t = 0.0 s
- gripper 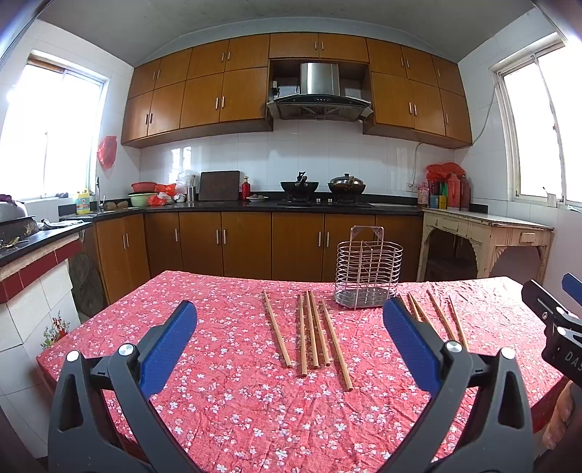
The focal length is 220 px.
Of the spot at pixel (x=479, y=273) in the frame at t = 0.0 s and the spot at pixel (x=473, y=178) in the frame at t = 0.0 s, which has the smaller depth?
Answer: The spot at pixel (x=479, y=273) in the frame at t = 0.0 s sits closer.
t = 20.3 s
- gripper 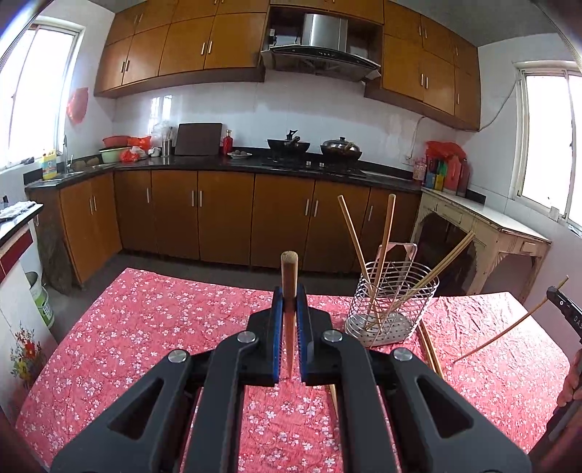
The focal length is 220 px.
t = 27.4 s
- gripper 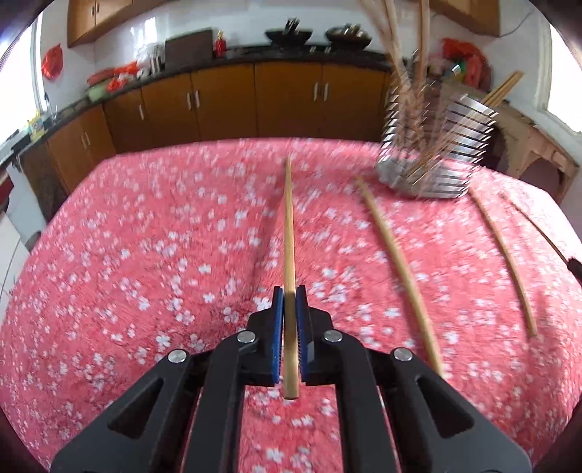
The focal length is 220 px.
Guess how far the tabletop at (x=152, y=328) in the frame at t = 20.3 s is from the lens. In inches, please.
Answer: The camera is 12.3 in from the tabletop at (x=152, y=328) in the frame at t = 20.3 s.
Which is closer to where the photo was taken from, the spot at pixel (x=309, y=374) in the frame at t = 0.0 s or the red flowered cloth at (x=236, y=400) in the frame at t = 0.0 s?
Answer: The red flowered cloth at (x=236, y=400) in the frame at t = 0.0 s, by the look of it.
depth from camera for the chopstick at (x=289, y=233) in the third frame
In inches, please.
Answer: It's about 6.4 in away.
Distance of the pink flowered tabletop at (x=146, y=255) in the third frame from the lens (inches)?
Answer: The pink flowered tabletop at (x=146, y=255) in the third frame sits about 6.8 in away.
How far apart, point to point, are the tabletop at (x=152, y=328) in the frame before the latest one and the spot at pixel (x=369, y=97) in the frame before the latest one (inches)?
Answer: About 84.3 in apart.
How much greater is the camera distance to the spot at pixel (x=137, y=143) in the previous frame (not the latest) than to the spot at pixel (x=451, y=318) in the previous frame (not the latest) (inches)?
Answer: 45.7 in, approximately.
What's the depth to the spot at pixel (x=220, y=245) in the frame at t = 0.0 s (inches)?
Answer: It's 65.7 in away.
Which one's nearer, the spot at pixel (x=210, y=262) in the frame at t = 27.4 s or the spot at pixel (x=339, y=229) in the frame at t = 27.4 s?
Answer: That would be the spot at pixel (x=210, y=262) in the frame at t = 27.4 s.
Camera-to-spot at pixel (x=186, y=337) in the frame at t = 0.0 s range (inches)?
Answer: Estimated at 3.8 in.
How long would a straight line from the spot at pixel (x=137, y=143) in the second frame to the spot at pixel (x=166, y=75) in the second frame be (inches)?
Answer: It comes to 27.6 in.
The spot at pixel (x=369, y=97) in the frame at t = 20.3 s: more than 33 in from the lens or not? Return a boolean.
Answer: True
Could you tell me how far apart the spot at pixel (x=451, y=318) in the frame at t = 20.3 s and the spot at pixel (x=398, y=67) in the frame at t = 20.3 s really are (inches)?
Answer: 69.3 in
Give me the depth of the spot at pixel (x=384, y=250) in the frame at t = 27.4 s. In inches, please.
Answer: I'd say 7.1 in.
